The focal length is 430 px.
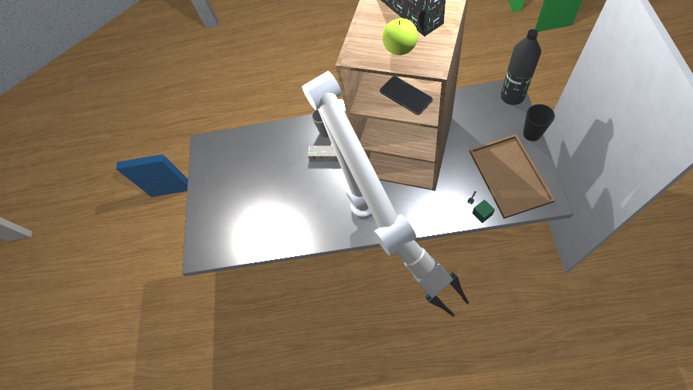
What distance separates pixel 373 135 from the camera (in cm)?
140.3

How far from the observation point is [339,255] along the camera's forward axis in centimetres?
227.6

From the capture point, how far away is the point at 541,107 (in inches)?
58.04

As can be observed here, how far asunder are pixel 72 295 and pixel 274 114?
154.4 centimetres

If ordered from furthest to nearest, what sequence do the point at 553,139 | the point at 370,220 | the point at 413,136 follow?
the point at 553,139
the point at 370,220
the point at 413,136

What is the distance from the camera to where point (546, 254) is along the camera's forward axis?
6.980 feet

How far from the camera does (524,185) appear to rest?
4.810ft

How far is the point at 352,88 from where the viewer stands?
1194 millimetres

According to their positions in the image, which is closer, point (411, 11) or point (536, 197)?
point (411, 11)

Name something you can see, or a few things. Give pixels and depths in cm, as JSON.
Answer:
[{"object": "cup", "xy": [537, 118], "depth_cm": 151.6}, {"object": "bottle", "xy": [521, 69], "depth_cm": 144.3}, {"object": "phone", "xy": [406, 95], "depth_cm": 120.8}, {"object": "block", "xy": [483, 211], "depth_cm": 140.0}]

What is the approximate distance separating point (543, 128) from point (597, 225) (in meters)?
0.525

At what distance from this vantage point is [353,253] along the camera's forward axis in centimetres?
227.1

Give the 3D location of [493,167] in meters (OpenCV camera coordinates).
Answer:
(0.516, -0.096, 1.511)

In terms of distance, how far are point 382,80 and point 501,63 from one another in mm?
1717

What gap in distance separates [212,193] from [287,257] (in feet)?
1.334

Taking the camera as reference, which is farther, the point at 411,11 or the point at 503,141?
the point at 503,141

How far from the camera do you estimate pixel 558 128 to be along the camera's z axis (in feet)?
6.232

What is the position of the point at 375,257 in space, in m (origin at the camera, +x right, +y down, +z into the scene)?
(0.151, 0.324, 2.245)
